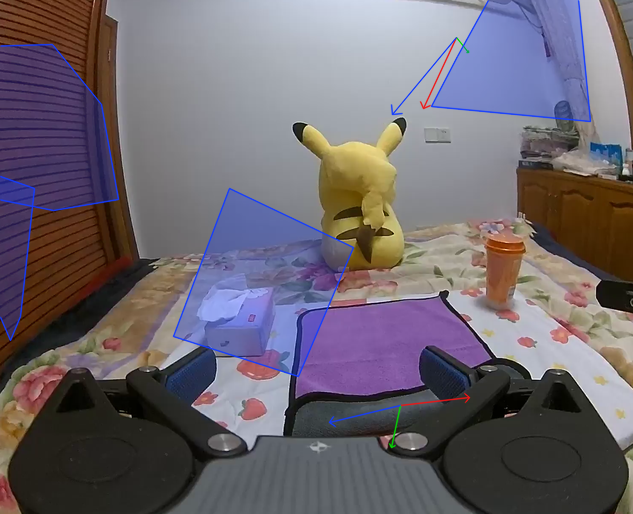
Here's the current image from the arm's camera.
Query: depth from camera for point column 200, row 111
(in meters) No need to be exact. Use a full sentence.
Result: The estimated depth of point column 200, row 111 from the camera is 1.7 m.
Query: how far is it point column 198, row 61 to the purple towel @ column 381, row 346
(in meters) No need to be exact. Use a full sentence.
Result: The straight-line distance between point column 198, row 61 and the purple towel @ column 381, row 346 is 1.9 m.
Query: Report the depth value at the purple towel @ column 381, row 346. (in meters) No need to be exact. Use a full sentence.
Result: Seen from the camera, the purple towel @ column 381, row 346 lies at a depth of 0.5 m.
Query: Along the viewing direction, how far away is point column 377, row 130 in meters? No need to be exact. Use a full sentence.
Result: Looking through the camera, point column 377, row 130 is about 1.7 m away.
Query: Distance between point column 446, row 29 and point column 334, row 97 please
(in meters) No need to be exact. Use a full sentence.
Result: The actual distance between point column 446, row 29 and point column 334, row 97 is close to 0.9 m.
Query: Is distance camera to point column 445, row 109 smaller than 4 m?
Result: yes
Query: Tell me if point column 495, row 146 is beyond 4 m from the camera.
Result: no
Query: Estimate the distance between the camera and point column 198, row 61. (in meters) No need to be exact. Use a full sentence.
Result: Looking through the camera, point column 198, row 61 is about 1.6 m away.
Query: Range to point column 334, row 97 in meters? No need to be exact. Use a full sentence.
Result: In this image, the depth of point column 334, row 97 is roughly 1.7 m.
